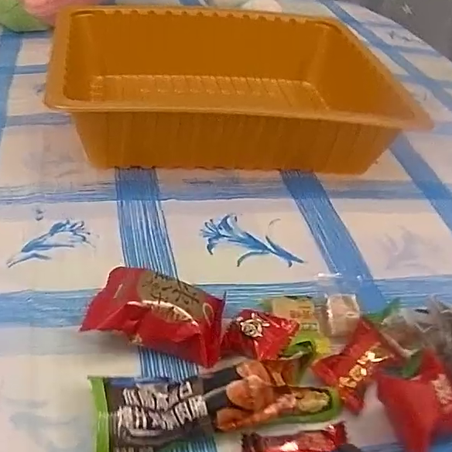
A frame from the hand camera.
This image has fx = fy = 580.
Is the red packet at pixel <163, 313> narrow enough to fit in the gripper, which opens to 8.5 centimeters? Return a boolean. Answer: True
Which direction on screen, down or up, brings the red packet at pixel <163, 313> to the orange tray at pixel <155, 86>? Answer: Up
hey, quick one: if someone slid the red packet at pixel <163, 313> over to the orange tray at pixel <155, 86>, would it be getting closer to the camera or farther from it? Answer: Farther
